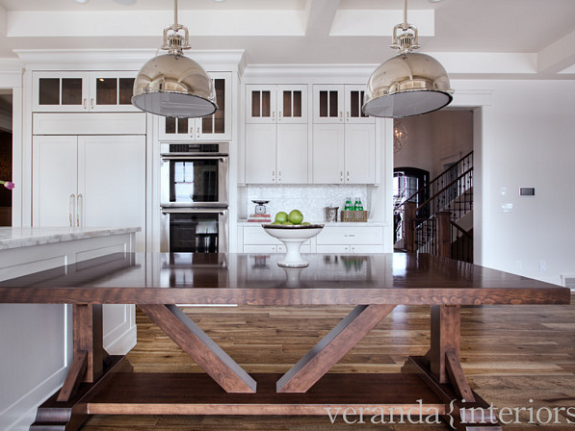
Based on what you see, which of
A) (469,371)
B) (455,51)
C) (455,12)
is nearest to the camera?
(469,371)

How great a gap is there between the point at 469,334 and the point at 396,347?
0.72 metres

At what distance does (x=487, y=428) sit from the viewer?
57.6 inches

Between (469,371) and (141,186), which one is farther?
(141,186)

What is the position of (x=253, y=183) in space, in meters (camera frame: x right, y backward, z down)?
(-0.40, -4.14, -0.38)

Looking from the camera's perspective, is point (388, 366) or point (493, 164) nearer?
point (388, 366)

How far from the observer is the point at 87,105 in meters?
3.76

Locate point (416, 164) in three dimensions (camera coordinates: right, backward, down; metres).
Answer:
(3.42, -9.38, -1.37)

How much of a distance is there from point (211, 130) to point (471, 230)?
17.5 feet

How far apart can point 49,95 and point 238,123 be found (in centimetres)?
204

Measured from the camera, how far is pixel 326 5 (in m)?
2.84

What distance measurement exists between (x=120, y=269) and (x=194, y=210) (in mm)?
2247

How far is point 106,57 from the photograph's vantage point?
12.1 feet

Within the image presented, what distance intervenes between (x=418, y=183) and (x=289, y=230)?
8620 millimetres

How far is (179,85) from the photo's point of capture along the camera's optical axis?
1553 mm

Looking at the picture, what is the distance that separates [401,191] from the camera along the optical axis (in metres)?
9.44

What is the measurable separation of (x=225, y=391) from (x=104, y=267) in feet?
2.58

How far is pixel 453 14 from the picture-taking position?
335cm

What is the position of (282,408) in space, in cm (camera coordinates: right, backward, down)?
(-2, -152, 83)

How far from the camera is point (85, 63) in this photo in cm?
374

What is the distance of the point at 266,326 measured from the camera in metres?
3.04

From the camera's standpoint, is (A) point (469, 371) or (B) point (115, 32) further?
(B) point (115, 32)

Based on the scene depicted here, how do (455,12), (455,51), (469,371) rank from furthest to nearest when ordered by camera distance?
(455,51), (455,12), (469,371)
